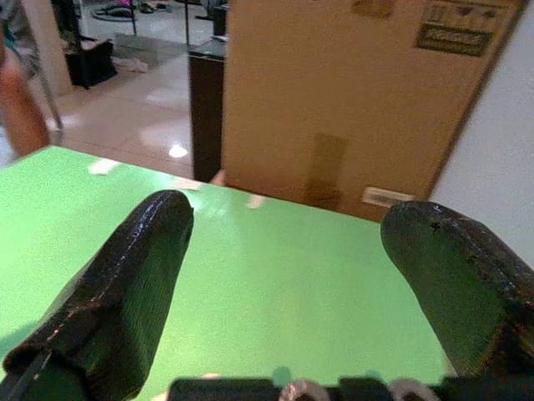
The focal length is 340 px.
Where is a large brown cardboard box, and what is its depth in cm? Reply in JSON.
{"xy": [349, 95], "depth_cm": 44.5}
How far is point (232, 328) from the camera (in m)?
0.329
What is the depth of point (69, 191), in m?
0.481
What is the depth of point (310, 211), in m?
0.498
